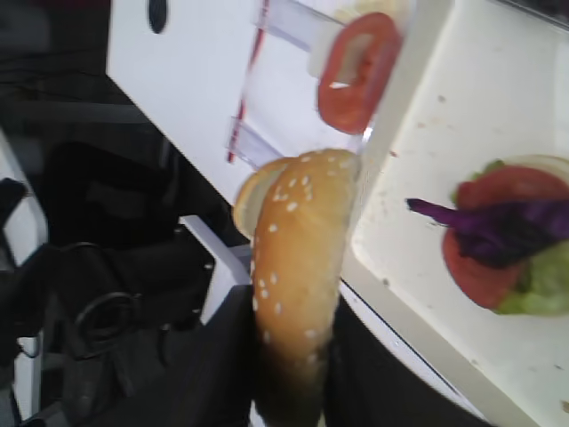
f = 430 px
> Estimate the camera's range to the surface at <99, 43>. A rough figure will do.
Maybe 3.0 m.
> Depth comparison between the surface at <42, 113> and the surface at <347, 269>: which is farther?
The surface at <42, 113> is farther.
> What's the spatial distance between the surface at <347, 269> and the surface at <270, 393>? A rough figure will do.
It's about 0.3 m.
